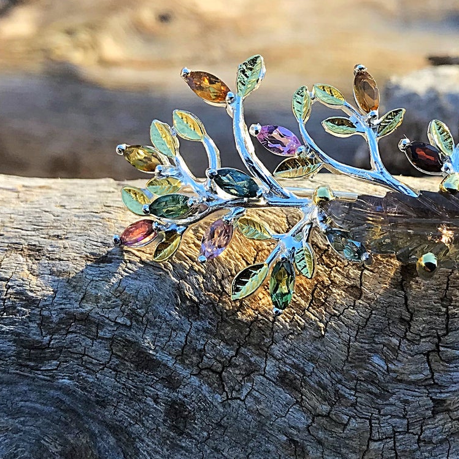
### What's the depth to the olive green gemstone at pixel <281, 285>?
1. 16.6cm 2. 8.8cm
1

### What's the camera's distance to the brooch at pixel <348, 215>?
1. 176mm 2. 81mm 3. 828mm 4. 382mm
1

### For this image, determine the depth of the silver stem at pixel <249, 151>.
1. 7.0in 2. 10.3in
1

